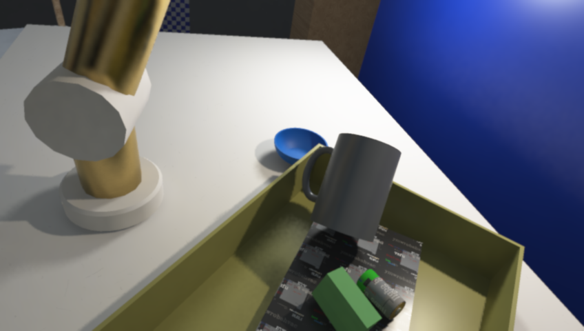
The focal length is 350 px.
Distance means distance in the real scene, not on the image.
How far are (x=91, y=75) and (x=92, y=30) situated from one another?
0.044 meters

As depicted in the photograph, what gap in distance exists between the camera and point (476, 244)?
18.18 inches

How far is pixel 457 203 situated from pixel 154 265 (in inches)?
19.18

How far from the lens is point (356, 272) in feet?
1.393

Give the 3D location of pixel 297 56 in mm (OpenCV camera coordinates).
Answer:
(17, -315, 1005)

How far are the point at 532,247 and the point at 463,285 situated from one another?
1.111ft

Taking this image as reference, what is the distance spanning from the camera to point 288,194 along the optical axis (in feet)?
1.691

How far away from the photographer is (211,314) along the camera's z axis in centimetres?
37.7

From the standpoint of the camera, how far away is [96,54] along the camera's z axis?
0.324 meters

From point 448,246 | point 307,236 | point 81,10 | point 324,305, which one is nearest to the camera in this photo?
point 81,10

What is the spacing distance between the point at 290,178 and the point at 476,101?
0.545m

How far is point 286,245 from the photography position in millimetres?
466

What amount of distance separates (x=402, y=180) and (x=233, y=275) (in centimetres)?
35.4

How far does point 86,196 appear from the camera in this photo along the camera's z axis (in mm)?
436

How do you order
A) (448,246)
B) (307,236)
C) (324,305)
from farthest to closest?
(448,246)
(307,236)
(324,305)

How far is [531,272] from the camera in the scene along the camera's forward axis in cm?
50.2

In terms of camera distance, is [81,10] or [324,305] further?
[324,305]

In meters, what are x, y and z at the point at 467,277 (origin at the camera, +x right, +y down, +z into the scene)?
(0.238, 0.152, 0.472)

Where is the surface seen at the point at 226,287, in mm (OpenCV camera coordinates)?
(-76, 142, 405)

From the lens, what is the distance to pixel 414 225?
503 mm

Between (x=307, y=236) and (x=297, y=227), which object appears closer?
(x=307, y=236)

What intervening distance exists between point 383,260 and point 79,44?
0.409 metres

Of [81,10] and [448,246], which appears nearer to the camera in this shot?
[81,10]
